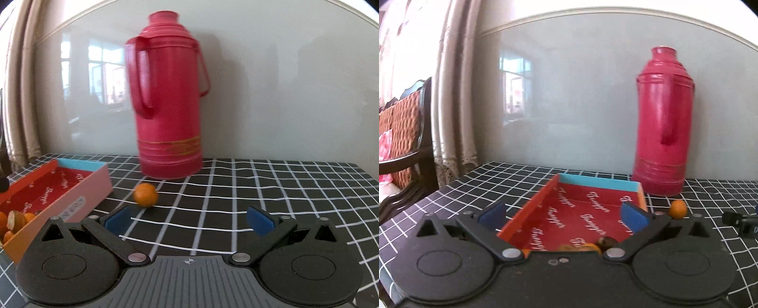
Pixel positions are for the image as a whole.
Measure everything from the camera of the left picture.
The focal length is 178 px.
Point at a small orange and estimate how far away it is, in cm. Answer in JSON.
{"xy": [145, 194], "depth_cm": 25.4}
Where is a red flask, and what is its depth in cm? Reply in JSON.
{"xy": [168, 99], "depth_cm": 30.5}
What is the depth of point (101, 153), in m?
0.55
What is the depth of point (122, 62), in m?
0.43
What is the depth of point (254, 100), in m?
0.40
